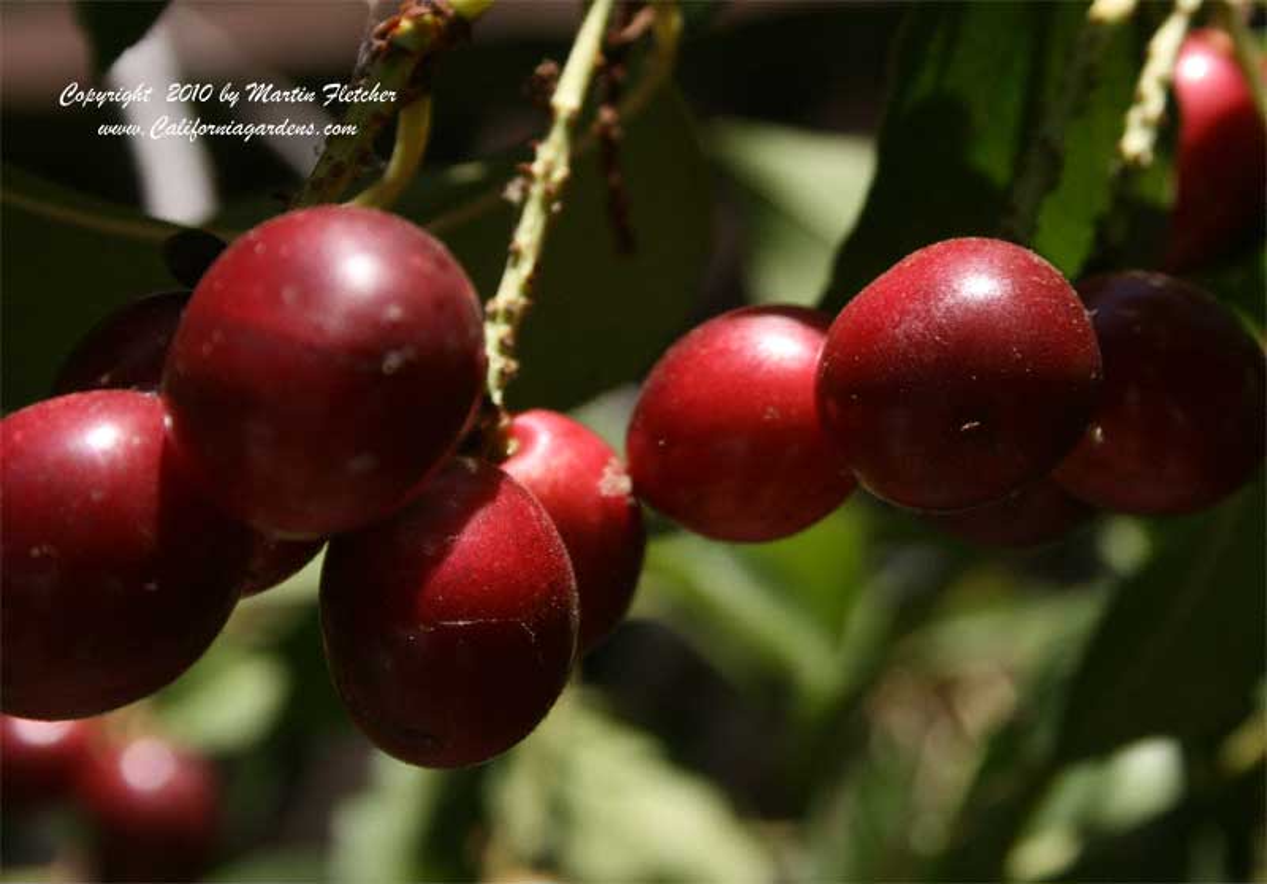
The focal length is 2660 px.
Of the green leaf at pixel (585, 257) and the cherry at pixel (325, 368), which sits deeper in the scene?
green leaf
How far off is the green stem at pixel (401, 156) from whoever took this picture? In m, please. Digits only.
0.172
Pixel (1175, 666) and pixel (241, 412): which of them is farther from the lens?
pixel (1175, 666)
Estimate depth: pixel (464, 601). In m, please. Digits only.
0.152
